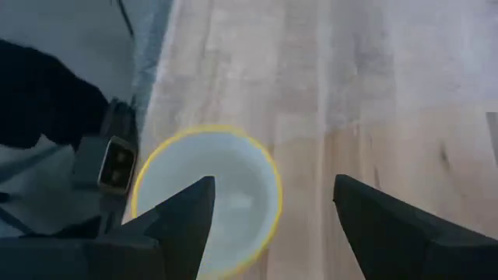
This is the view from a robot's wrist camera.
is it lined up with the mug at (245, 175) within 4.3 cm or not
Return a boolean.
true

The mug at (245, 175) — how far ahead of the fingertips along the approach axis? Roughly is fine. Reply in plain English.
In the gripper's forward direction, the gap from the tips to the mug at (245, 175) measures 0.04 m.

